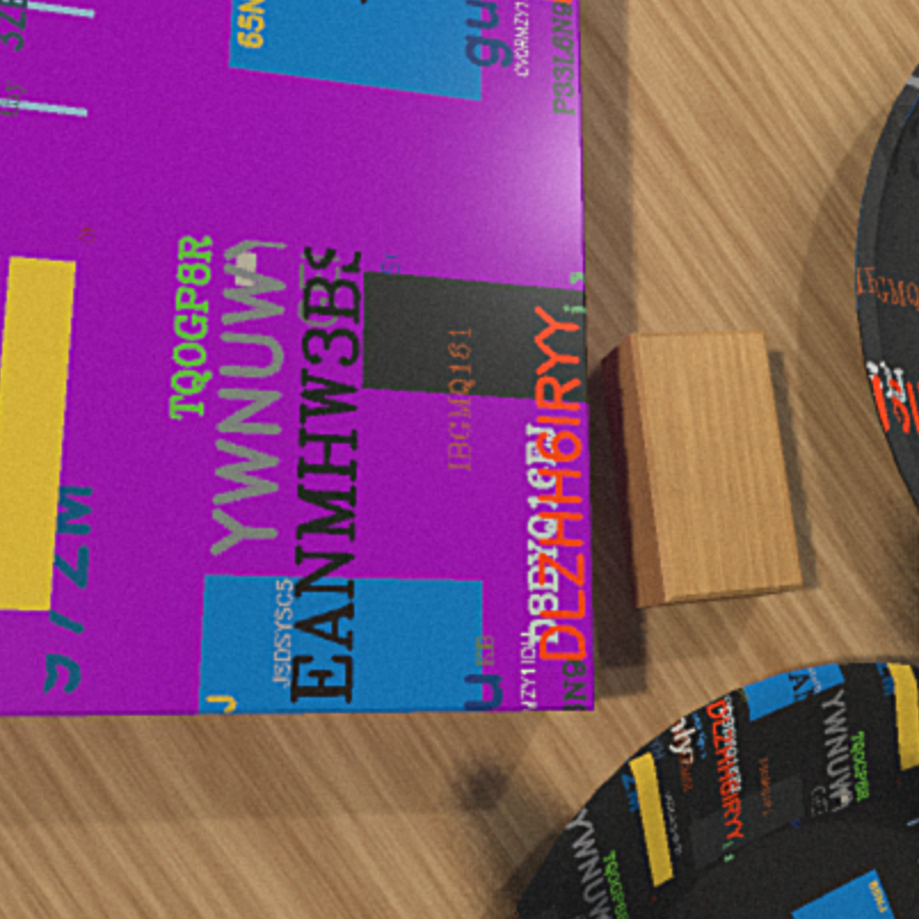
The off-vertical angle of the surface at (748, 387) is 90 deg.
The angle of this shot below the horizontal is 73 deg.
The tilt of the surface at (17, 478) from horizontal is 0 deg.
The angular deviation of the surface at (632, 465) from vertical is 0 deg.
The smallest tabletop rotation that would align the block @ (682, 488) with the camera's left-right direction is 84 deg.
